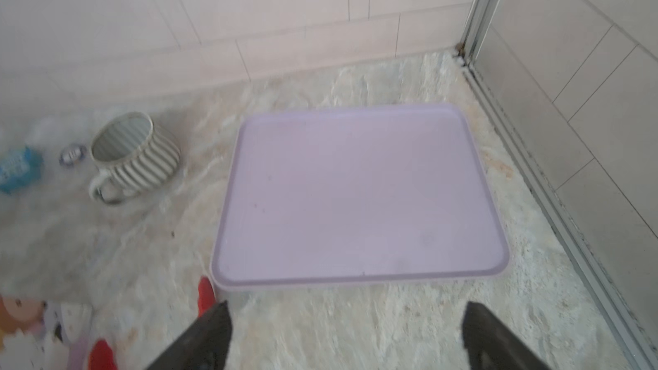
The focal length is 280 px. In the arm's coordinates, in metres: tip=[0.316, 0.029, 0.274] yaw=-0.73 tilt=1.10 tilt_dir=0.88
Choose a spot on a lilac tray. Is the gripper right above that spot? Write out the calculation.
Lilac tray: pixel (362, 190)
Where the gripper would land: (356, 361)
Offset right in the picture ≈ 0.015 m
Offset up in the picture ≈ 0.193 m
Picture right, in the arm's axes = (cos(yaw), sin(yaw)) = (cos(-0.73), sin(-0.73)) = (0.745, -0.667)
Picture up, in the arm's axes = (-sin(yaw), cos(yaw)) = (0.667, 0.745)
Move = offset right × picture right + offset up × picture up = 0.015 × (0.745, -0.667) + 0.193 × (0.667, 0.745) = (0.140, 0.134) m
New position = tip + move = (0.316, 0.029) + (0.140, 0.134) = (0.456, 0.163) m
Distance to move = √(0.140² + 0.134²) = 0.194 m
Lined up (within 0.02 m)? 0.194 ≥ 0.02, so no
